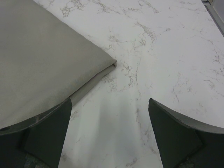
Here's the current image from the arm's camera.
- Give me the side offset to the placemat located at (42, 59), measured from the fingertips. A rough figure will do. Reply in plain English.
- Around 13 cm left.
- How far does the arm still need to advance before the fingertips are even with the placemat located at (42, 59)? A rough figure will do. Reply in plain English.
- Still 13 cm.
